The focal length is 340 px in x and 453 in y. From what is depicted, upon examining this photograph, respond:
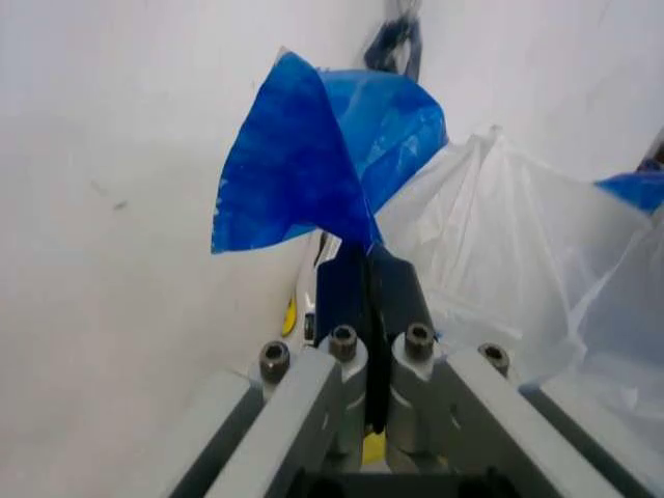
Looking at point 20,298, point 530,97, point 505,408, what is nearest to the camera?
point 505,408

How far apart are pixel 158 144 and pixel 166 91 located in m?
0.043

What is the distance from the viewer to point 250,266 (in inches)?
15.54

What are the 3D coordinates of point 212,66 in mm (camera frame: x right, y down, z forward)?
(-116, -134, 328)

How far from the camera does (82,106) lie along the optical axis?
1.010 ft

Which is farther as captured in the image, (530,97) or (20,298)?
(530,97)

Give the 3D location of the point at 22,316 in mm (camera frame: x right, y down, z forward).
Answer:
(-328, 54, 356)

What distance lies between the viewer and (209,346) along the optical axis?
1.383 ft

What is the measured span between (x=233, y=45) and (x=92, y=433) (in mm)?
403

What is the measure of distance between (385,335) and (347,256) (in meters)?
0.040

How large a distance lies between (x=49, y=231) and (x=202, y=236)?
15.1 cm

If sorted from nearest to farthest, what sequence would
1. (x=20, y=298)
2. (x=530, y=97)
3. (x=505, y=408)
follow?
(x=505, y=408) → (x=20, y=298) → (x=530, y=97)

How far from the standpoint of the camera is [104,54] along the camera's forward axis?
0.295 meters

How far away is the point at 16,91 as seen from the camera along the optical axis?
0.942ft

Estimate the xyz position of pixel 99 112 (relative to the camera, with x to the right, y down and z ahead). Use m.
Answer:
(-0.218, -0.097, 0.315)

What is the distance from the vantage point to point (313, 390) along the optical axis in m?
0.072

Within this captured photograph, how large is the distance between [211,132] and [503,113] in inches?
15.76

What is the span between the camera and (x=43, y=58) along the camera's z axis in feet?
0.927

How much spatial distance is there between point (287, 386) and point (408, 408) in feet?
0.115

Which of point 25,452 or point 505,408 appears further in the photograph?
point 25,452

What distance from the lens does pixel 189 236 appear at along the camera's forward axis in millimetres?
377

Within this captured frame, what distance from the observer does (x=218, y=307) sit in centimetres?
40.6

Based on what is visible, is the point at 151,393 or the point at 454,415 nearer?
the point at 454,415
